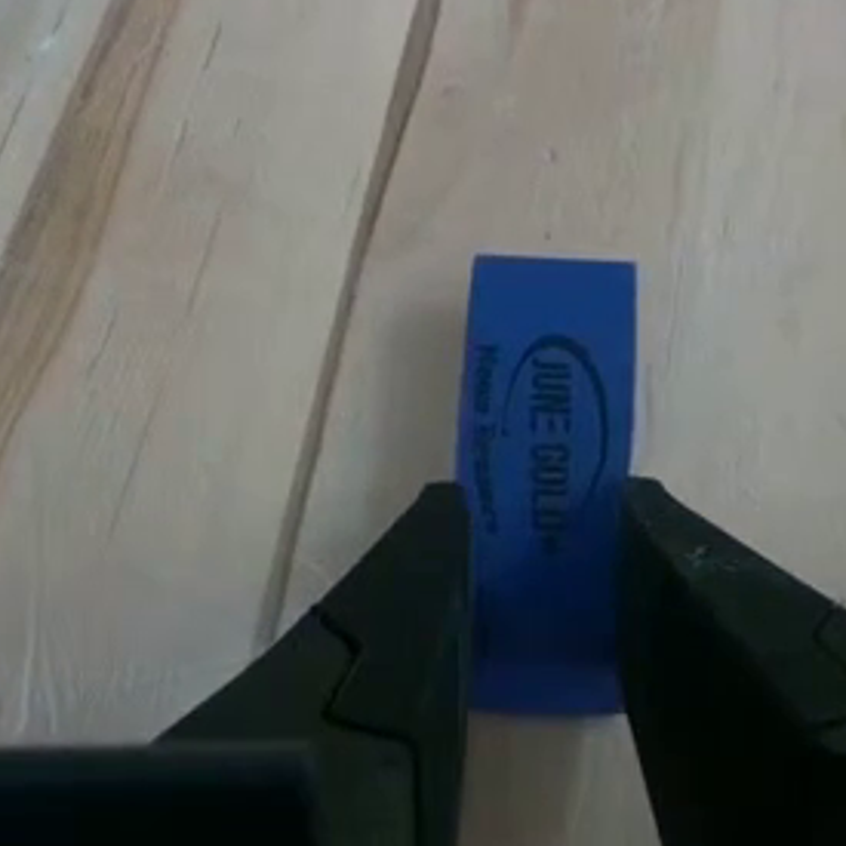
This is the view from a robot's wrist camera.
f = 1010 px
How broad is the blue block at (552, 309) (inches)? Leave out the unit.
0.6
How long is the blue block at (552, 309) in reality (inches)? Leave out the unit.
1.8
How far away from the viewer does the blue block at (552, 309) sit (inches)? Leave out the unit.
4.1
